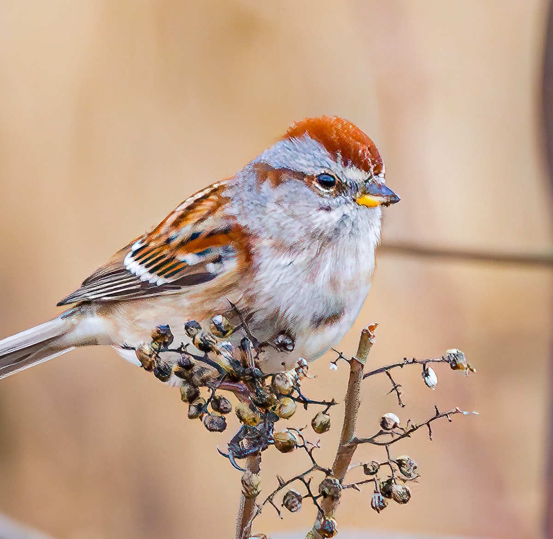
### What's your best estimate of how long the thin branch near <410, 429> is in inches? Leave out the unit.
1.3

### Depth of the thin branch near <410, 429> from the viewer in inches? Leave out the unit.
9.6

